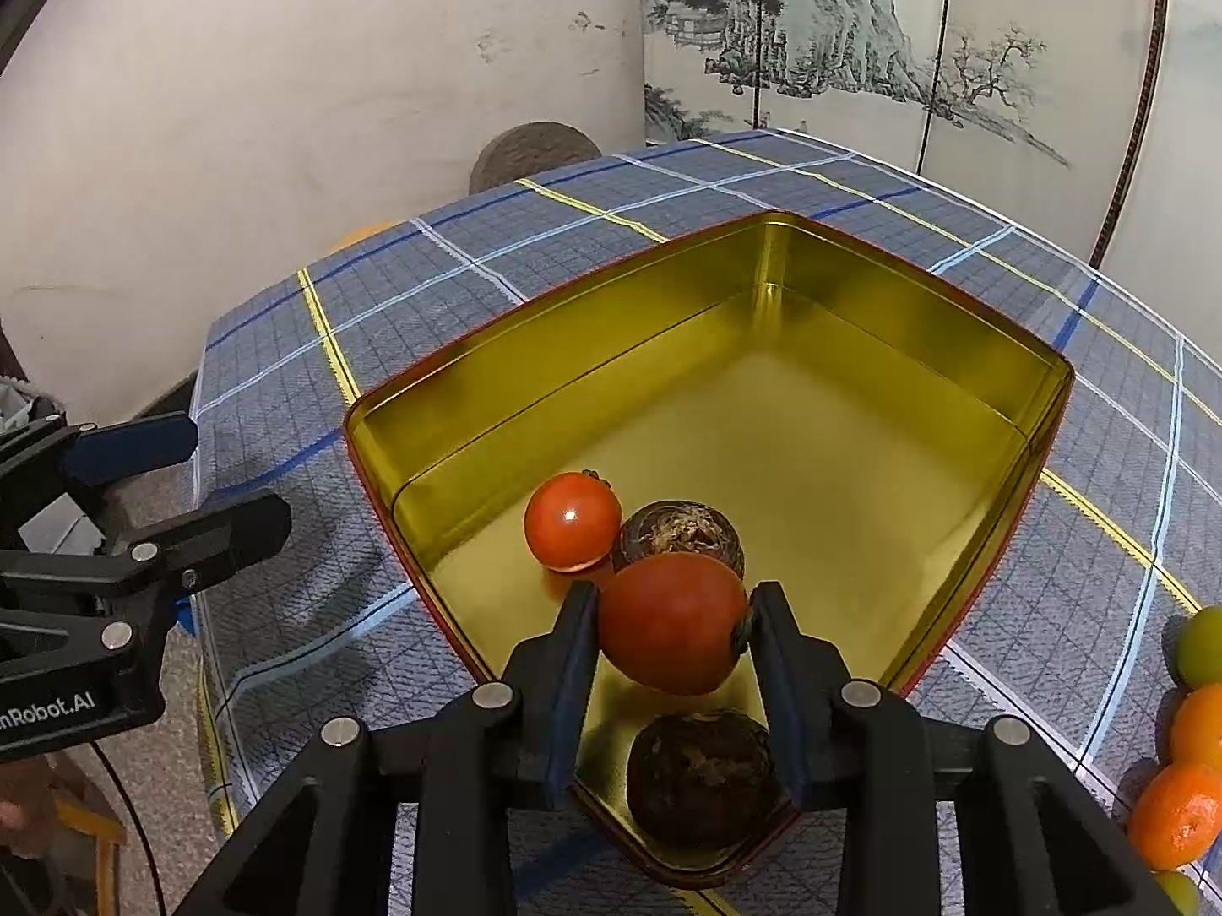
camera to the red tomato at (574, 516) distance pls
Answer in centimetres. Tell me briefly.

Its depth is about 15.1 cm.

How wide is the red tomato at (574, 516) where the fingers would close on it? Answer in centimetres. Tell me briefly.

Probably around 3.1 cm.

